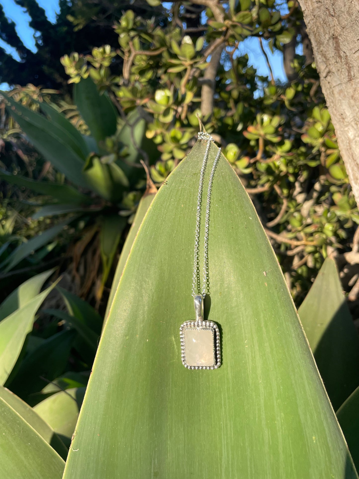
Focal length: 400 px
Query: How far from the camera would you say the point at (336, 310) is (inches)? Roughly is fine.
Result: Approximately 12 inches.
Query: I'd like to know the distance between the point at (336, 310) and the silver necklace chain at (206, 223). Report lengths in inches. Roughly is fine.
Result: Looks like 6 inches.
Query: What's the camera's distance to the necklace (inches)? Roughly is fine.
Result: It's roughly 8 inches from the lens.
Query: What's the camera's distance to the silver necklace chain (inches)? Roughly is fine.
Result: About 8 inches from the camera.
Query: Please report the distance between the lens and the silver bezel setting. Report lengths in inches. Roughly is fine.
Result: The silver bezel setting sits about 8 inches away.
Query: Tell me the distance from the viewpoint to the pendant at (199, 340). Report lengths in inches. Roughly is fine.
Result: It's roughly 8 inches from the lens.
